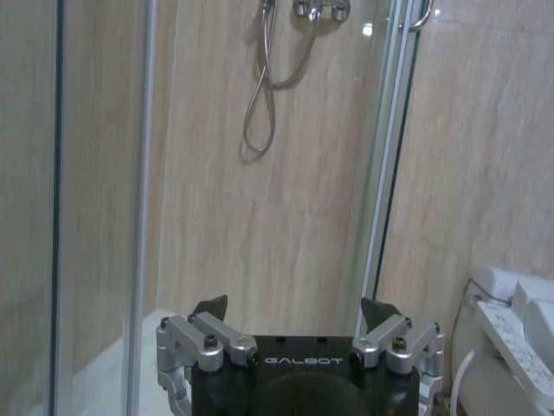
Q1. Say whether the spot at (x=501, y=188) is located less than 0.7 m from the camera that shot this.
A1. No.

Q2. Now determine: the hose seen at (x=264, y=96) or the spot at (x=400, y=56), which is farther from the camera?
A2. That's the hose seen at (x=264, y=96).

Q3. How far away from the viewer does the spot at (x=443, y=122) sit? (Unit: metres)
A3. 1.074 m from the camera.

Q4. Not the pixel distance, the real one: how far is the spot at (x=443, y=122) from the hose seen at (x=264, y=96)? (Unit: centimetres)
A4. Somewhere around 69.5 cm.

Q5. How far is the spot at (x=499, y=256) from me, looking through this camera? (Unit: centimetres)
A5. Depth: 107.3 cm.

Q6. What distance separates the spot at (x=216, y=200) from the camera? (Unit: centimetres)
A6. Somewhere near 122.0 cm.

